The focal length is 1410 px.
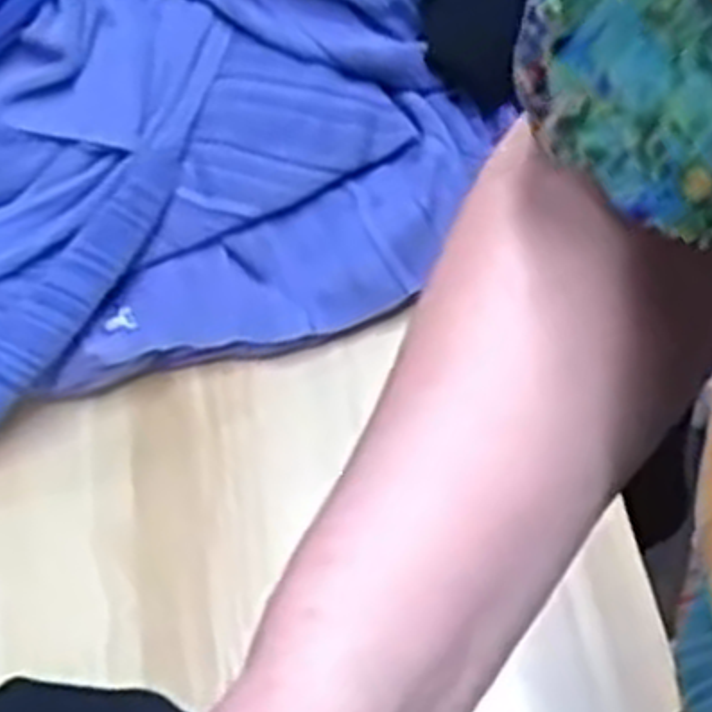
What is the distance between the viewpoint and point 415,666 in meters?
0.284

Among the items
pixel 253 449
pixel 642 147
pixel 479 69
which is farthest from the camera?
pixel 479 69

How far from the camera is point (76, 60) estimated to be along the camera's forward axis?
719 millimetres

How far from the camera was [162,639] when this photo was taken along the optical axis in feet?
2.077

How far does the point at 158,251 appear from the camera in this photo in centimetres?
72.0

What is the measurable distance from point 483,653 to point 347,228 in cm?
45.2

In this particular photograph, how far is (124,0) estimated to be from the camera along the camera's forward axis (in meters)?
0.740

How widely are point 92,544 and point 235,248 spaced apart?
0.546ft

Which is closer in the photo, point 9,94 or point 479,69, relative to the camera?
point 9,94

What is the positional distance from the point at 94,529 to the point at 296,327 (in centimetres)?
14.5

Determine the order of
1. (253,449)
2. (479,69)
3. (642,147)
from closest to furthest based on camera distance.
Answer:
(642,147) < (253,449) < (479,69)

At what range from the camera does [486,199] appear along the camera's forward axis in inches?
14.12

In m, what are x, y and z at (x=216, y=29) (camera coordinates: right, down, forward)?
(-0.072, -0.169, 0.743)

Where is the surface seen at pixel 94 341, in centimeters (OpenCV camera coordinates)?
(-12.9, -0.7, 70.0)

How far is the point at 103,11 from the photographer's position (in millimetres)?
730

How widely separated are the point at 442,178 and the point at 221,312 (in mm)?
132

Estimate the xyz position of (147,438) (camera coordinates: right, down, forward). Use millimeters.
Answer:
(-105, 42, 712)

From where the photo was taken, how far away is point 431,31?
2.583 feet

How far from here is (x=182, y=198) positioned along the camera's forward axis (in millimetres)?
725

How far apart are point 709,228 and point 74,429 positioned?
0.468m

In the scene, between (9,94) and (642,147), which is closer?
(642,147)

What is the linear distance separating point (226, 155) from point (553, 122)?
43.7 centimetres
